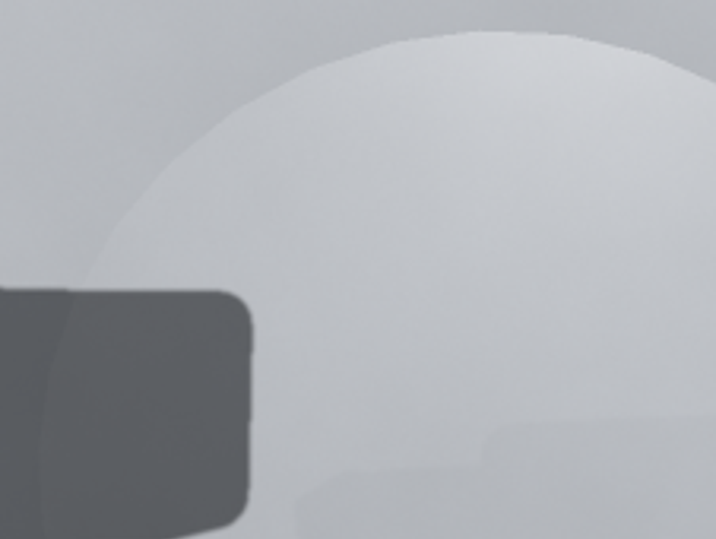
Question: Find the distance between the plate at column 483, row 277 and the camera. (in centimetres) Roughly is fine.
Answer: roughly 18 cm

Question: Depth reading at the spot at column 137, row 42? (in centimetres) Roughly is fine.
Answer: roughly 18 cm

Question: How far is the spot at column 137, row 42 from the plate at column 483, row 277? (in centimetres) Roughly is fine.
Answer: roughly 6 cm

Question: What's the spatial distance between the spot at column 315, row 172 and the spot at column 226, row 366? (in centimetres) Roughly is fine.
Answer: roughly 3 cm

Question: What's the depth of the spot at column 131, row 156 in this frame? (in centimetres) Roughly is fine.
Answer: roughly 18 cm

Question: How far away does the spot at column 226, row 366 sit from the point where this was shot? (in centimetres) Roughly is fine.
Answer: roughly 19 cm

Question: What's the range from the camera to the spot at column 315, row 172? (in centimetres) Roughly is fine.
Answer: roughly 18 cm

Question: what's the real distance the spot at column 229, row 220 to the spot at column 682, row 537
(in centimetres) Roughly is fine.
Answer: roughly 9 cm

